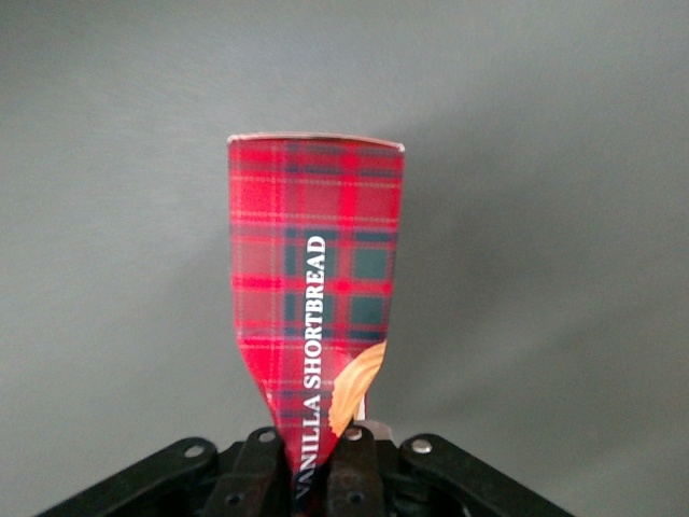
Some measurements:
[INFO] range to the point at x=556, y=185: 0.287 m
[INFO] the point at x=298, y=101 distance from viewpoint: 0.266 m
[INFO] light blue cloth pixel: Not found
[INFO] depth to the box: 0.100 m
